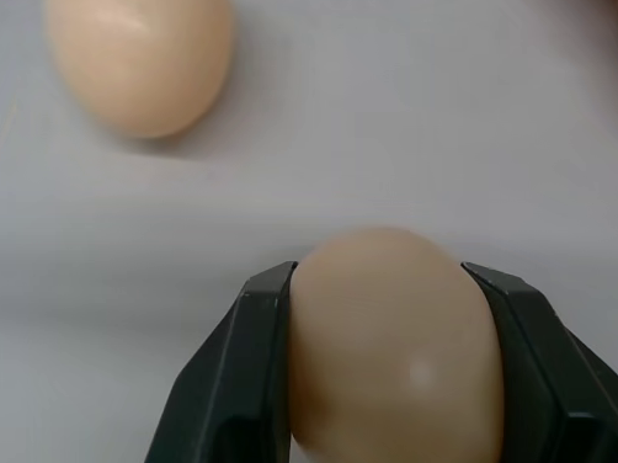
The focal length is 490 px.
### Estimate how far from the lens the spot at x=557, y=331 is.
a: 3.3 cm b: 6.9 cm
b: 6.9 cm

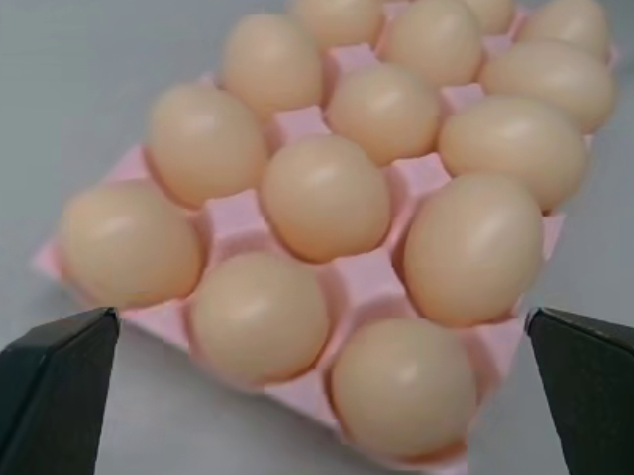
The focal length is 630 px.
### Estimate how far from the lens the spot at x=404, y=472 is.
a: 8.9 cm b: 18.2 cm c: 2.2 cm d: 4.4 cm
b: 18.2 cm

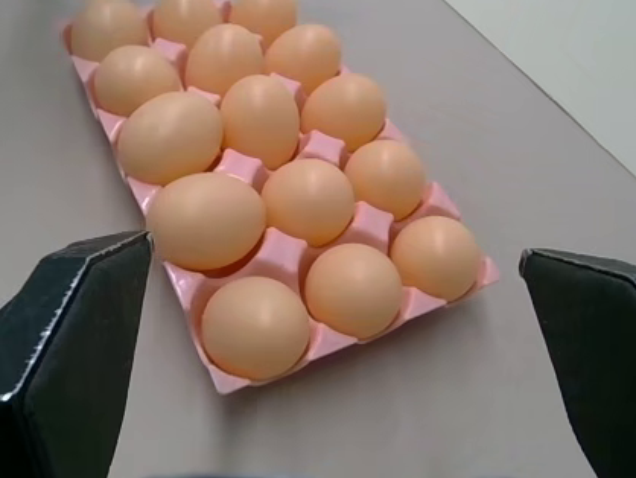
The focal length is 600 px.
### Estimate how far from the lens the spot at x=422, y=387 is.
a: 25.9 cm b: 37.5 cm c: 17.9 cm
a: 25.9 cm

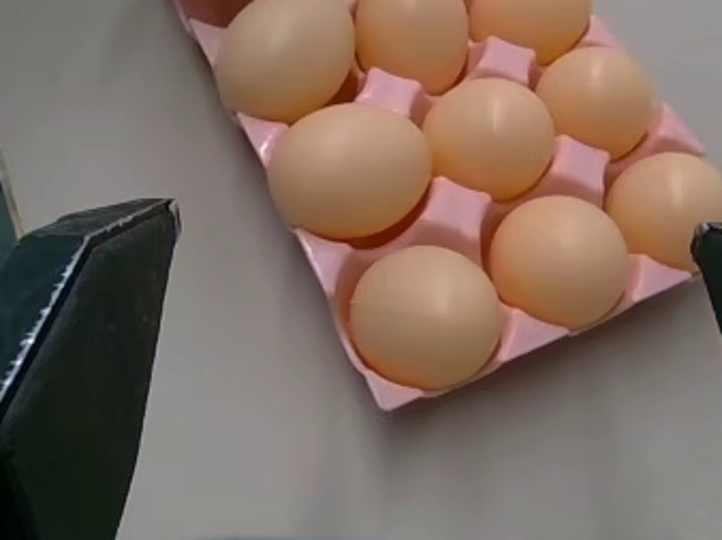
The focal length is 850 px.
### Estimate how far from the lens the spot at x=176, y=13 is.
a: 14.3 cm b: 21.8 cm c: 33.3 cm
c: 33.3 cm

